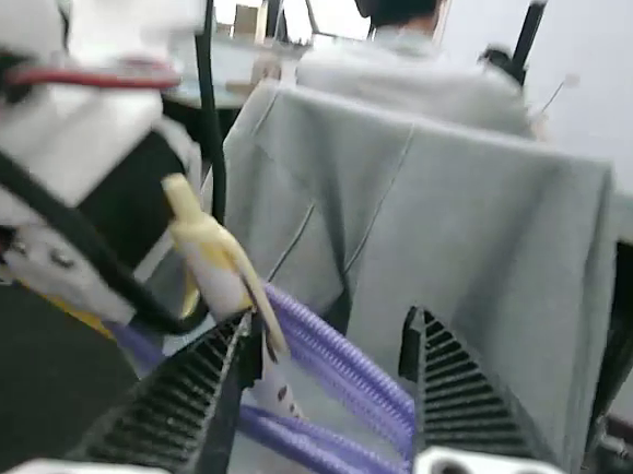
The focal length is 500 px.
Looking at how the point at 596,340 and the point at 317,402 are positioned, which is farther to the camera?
the point at 596,340

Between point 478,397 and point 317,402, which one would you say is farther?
point 317,402

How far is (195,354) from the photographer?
108 mm

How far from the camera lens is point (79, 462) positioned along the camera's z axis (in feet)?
0.253

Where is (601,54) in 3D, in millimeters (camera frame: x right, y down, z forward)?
(955, -614, 1692)

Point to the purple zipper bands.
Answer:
[337, 363]

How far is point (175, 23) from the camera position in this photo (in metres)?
0.127

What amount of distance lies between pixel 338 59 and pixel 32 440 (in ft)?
1.884

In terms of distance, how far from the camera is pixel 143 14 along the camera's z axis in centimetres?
12.7

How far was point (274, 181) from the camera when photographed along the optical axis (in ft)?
1.910

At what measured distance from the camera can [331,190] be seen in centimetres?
57.7

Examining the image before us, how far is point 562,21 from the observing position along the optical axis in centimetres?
173.8

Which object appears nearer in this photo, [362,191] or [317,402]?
[317,402]

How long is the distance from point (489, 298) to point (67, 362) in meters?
0.443

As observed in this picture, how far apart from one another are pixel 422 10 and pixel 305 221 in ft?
1.441

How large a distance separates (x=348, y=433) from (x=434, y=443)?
0.325 meters

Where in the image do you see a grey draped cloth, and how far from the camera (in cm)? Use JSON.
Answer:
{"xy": [430, 199], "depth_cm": 55.3}

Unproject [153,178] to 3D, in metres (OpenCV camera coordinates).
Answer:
(-0.041, -0.015, 0.125)

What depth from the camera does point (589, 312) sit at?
58.2 centimetres
